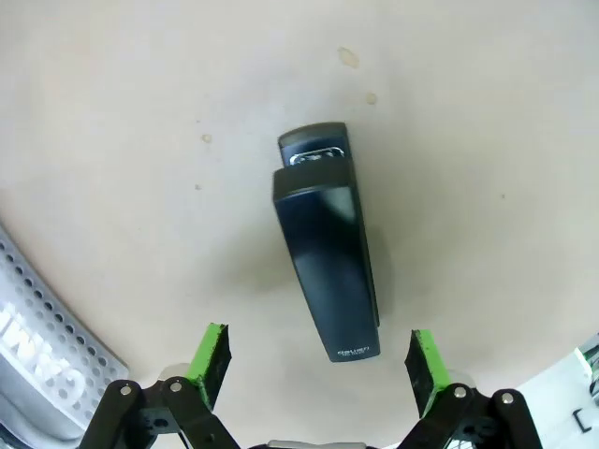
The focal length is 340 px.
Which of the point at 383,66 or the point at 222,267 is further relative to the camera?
the point at 222,267

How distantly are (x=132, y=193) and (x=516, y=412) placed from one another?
7.86 inches

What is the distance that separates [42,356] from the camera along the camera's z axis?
17.3cm

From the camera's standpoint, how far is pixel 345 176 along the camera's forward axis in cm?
10.6

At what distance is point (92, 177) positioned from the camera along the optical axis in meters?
0.169

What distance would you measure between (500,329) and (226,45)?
0.238m

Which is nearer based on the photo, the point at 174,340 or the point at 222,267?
the point at 222,267

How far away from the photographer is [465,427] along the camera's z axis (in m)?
0.086

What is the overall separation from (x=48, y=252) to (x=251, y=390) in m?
0.181

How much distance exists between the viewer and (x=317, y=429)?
0.824 feet

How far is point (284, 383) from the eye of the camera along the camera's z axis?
22.6 cm

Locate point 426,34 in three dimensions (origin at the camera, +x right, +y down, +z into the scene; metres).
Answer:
(0.059, -0.092, 0.131)

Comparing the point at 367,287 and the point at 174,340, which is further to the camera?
the point at 174,340

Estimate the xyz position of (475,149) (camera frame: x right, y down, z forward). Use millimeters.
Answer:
(89, -42, 151)

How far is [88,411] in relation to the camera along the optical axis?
0.176 m

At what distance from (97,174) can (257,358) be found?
6.11 inches

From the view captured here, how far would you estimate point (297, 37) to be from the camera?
0.136 metres
